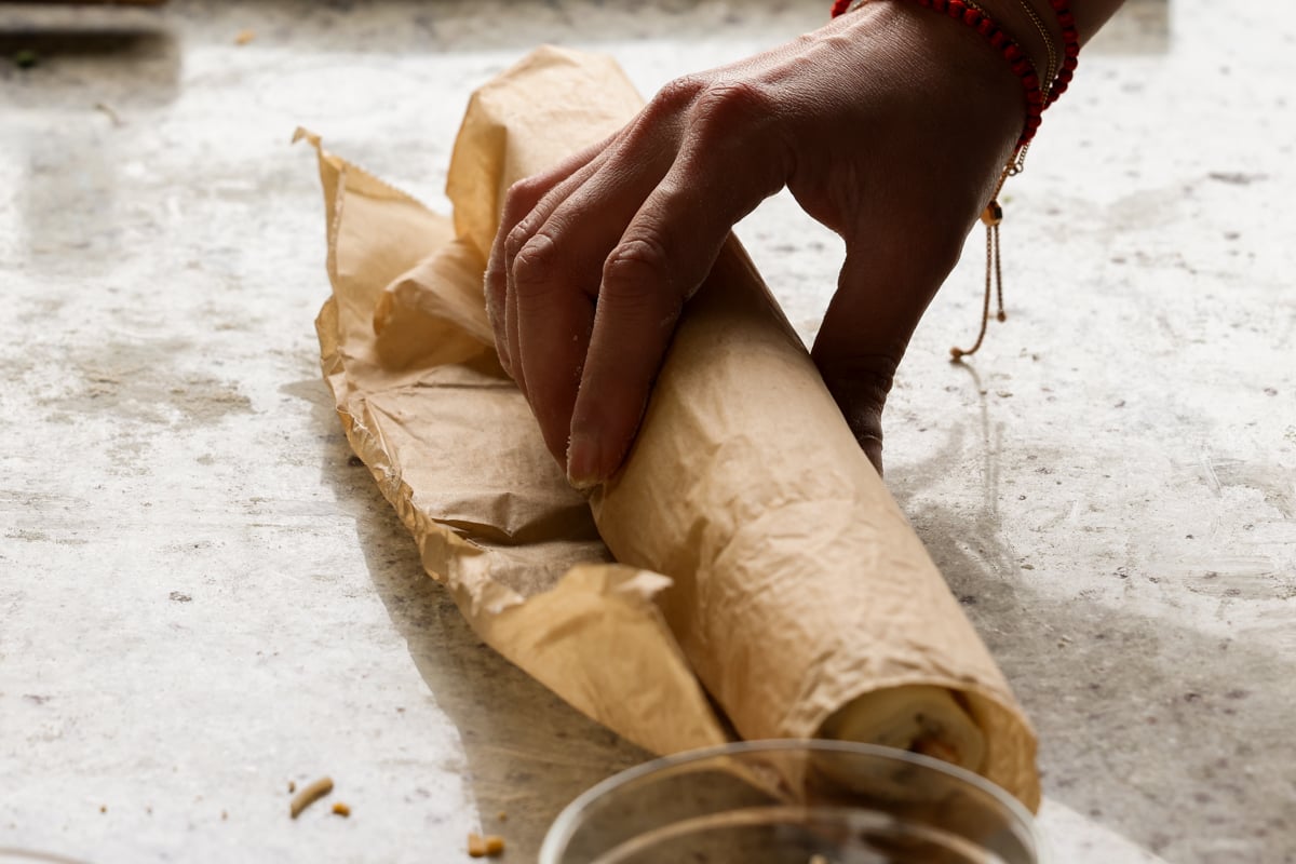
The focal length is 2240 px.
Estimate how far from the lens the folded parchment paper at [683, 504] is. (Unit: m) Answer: The z-distance from the camera to the folded parchment paper at [683, 504] is 0.560 m.
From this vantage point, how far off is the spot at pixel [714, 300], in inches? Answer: The spot at pixel [714, 300] lies at roughly 24.0 in from the camera.
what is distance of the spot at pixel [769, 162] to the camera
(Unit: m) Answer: The range from the camera to the spot at pixel [769, 162] is 0.589 m.
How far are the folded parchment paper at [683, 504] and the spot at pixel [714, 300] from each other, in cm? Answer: The vector from the folded parchment paper at [683, 504] to the spot at pixel [714, 300] has a length of 7.5 cm.
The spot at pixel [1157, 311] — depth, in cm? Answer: Measured from the camera, the spot at pixel [1157, 311] is 76.5 cm away.
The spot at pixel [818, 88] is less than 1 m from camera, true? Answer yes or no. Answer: Yes.
